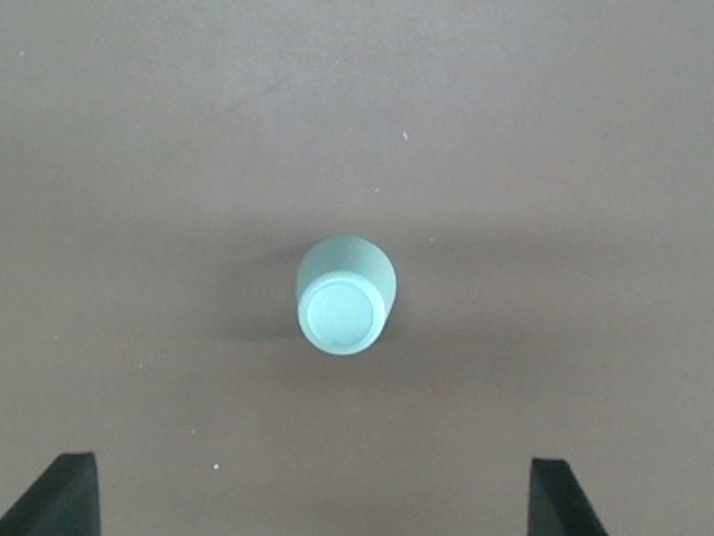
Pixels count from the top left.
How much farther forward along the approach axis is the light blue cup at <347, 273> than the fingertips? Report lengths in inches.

12.0

